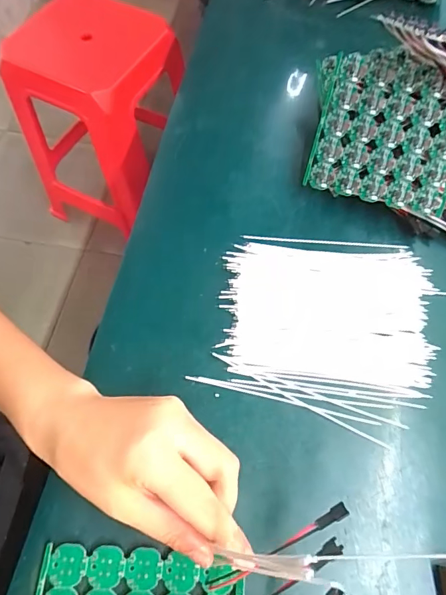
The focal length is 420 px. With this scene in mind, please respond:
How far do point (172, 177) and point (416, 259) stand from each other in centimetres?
23.1

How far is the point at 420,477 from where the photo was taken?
0.28 metres

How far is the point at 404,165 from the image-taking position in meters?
0.34

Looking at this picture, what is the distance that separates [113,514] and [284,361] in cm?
15.3

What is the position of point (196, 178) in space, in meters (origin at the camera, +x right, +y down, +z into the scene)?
(-0.024, -0.111, 0.396)

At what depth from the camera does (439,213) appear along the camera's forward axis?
0.35 metres

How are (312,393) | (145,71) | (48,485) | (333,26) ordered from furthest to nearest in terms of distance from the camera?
(145,71), (333,26), (312,393), (48,485)

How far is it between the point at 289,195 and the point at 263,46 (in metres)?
0.25

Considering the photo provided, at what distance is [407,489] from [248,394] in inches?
4.94

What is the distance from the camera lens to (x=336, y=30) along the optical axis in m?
0.52

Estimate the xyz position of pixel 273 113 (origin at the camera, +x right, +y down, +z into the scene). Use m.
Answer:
(0.053, -0.191, 0.436)

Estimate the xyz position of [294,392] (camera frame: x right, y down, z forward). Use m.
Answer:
(0.053, 0.071, 0.304)

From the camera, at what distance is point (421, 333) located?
1.049ft

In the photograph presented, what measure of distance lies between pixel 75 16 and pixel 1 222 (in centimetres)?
61.5

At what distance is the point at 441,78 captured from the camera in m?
0.32

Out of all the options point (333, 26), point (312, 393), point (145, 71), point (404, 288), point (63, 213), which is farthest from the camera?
point (63, 213)

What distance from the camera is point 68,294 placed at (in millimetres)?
1194

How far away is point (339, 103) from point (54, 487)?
36.2 cm

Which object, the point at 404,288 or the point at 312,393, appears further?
the point at 404,288

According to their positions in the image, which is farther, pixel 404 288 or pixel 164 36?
pixel 164 36

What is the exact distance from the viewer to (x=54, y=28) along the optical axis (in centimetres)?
85.2

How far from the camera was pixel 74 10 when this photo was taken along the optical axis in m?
0.85

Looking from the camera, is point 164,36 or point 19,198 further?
point 19,198
